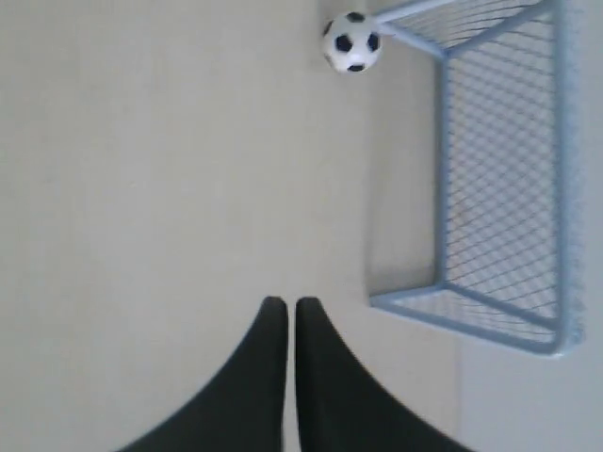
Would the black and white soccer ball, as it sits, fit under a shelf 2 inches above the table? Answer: yes
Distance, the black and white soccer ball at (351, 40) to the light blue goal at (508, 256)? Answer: Straight line: 7.5 inches.
